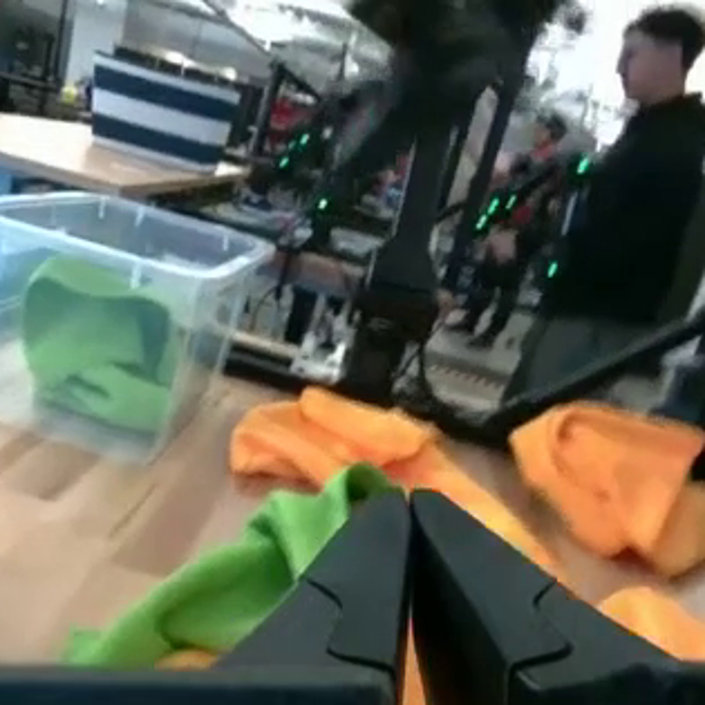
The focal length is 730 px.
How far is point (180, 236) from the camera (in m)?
0.694
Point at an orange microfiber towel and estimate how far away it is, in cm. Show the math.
Location: (603, 457)
Opposite edges: (610, 557), (642, 415)
Size in the image = √((642 − 610)² + (557 − 415)²) = 146 px
True size ≈ 12.7 cm
Distance = focal length × true size / size in the image = 730 × 12.7 / 146 = 63.5 cm
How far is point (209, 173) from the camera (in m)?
2.189
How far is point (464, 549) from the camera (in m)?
0.081
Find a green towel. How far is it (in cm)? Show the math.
Location: (101, 330)
Opposite edges: (23, 320), (175, 366)
Size in the image = √((175 − 23)² + (366 − 320)²) = 159 px
True size ≈ 10.7 cm
Distance = focal length × true size / size in the image = 730 × 10.7 / 159 = 49.1 cm
